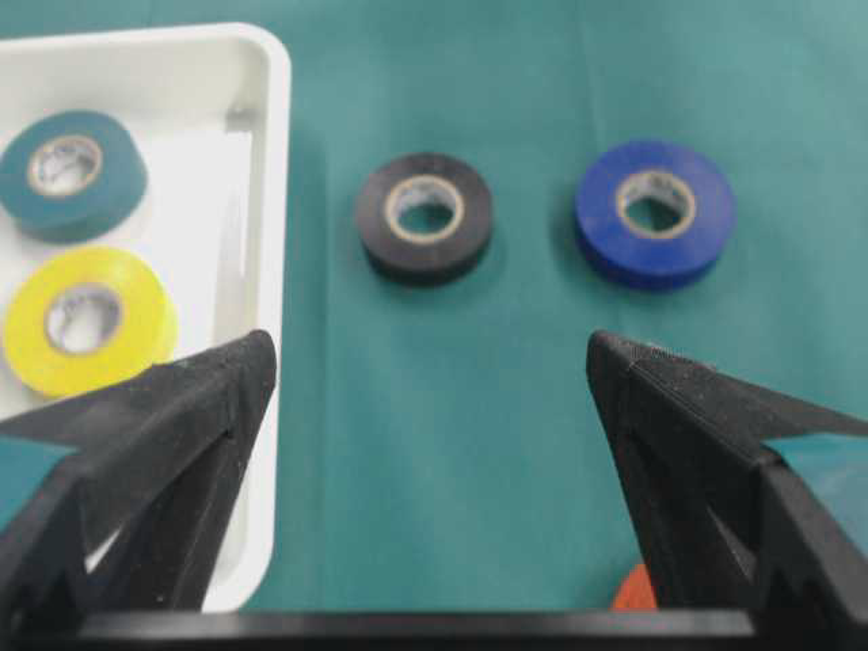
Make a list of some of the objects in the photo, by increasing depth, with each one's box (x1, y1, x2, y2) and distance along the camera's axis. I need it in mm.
- blue tape roll: [575, 141, 735, 290]; 403 mm
- yellow tape roll: [3, 247, 178, 397]; 414 mm
- black tape roll: [355, 153, 492, 283]; 426 mm
- blue tape roll: [0, 111, 146, 241]; 455 mm
- white tray: [0, 24, 290, 610]; 472 mm

